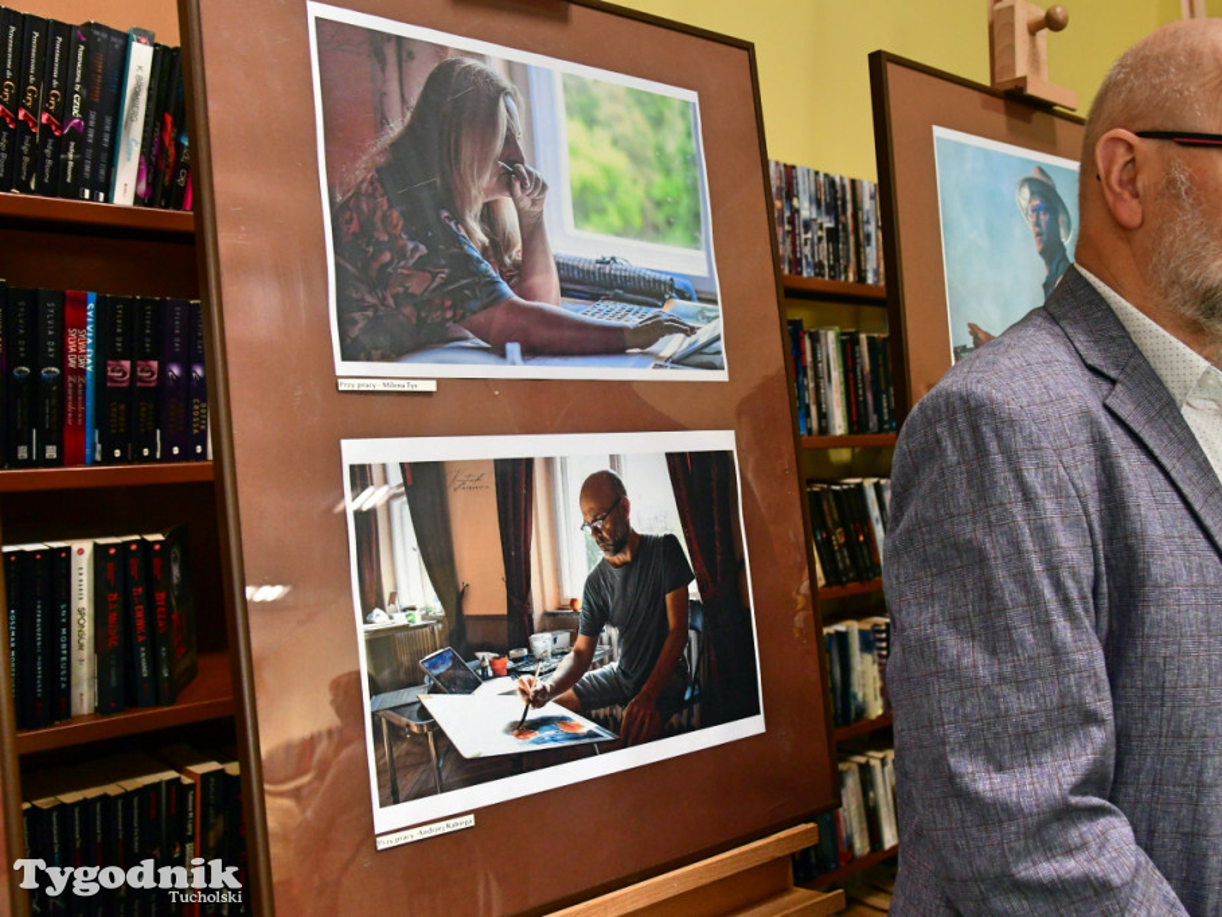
measured depth of the hardcover book at x=31, y=102: 1.5 m
the black book at x=59, y=629 behind the blazer lapel at x=1166, y=445 (depth): 0.3 m
measured depth of the bottom photograph at x=543, y=613: 1.3 m
